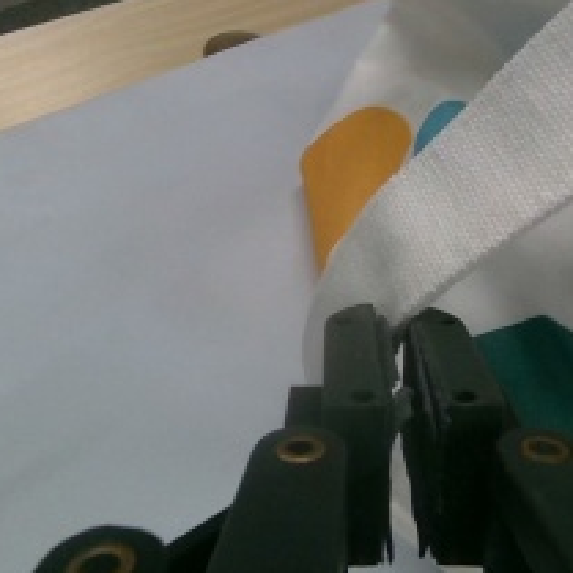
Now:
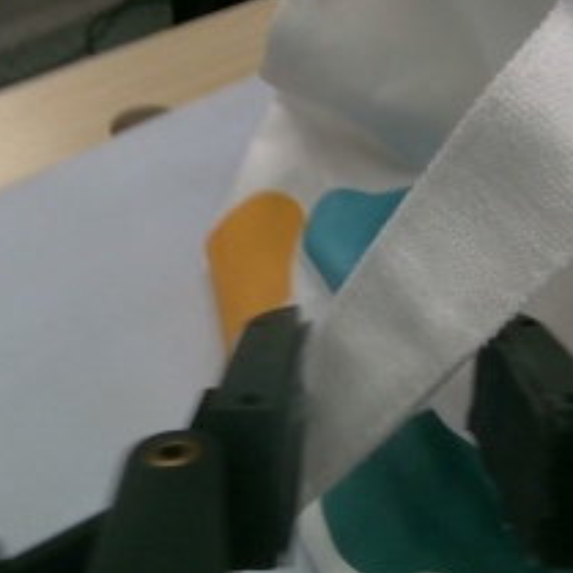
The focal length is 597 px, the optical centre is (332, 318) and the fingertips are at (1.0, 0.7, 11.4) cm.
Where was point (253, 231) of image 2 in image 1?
[354, 147]
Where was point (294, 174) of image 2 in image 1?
[401, 89]
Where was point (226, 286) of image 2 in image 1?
[322, 200]
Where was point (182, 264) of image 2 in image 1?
[276, 181]
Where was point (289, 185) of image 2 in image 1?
[395, 100]
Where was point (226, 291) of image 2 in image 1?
[322, 205]
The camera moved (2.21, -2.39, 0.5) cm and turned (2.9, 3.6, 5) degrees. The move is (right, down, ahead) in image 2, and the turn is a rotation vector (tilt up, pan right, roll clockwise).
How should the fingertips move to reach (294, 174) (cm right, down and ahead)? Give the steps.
Match in image 1: (401, 89)
Lens distortion: small
Without the rotation = (401, 89) rotated by (-2.9, -3.6, -5) degrees = (344, 121)
Parallax in y = 121 − 174 = -53 px
Pixels from centre = 121 − 318 = -197 px
Depth = (focal length × move down − pixels from centre × move ahead) ÷ parallax = (597 × (-2.39) − (-197) × 0.5) ÷ (-53) = (-1426.83 − (-98.5)) ÷ (-53) = -1328.33 ÷ (-53) = 25.1 cm
Right of the camera = (x − centre x) × depth ÷ focal length = (294 − 332) × 25.1 ÷ 597 = -1.6 cm
Down from the camera = (y − centre y) × depth ÷ focal length = (174 − 318) × 25.1 ÷ 597 = -6.1 cm
Offset = (right, down, depth) − fingertips = (-1.6, -6.1, 25.1) − (1.0, 0.7, 11.4) = (-2.6, -6.8, 13.7) cm
Between the fingers? no
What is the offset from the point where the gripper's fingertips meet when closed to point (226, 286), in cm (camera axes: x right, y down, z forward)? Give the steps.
Match in image 1: (322, 200)
Lens distortion: small
Without the rotation = (322, 200) rotated by (-2.9, -3.6, -5) degrees = (276, 234)
Parallax in y = 234 − 286 = -52 px
Pixels from centre = 234 − 318 = -84 px
Depth = (focal length × move down − pixels from centre × move ahead) ÷ parallax = (597 × (-2.39) − (-84) × 0.5) ÷ (-52) = (-1426.83 − (-42)) ÷ (-52) = -1384.83 ÷ (-52) = 26.6 cm
Right of the camera = (x − centre x) × depth ÷ focal length = (226 − 332) × 26.6 ÷ 597 = -4.7 cm
Down from the camera = (y − centre y) × depth ÷ focal length = (286 − 318) × 26.6 ÷ 597 = -1.4 cm
Offset = (right, down, depth) − fingertips = (-4.7, -1.4, 26.6) − (1.0, 0.7, 11.4) = (-5.7, -2.1, 15.2) cm
Between the fingers? no
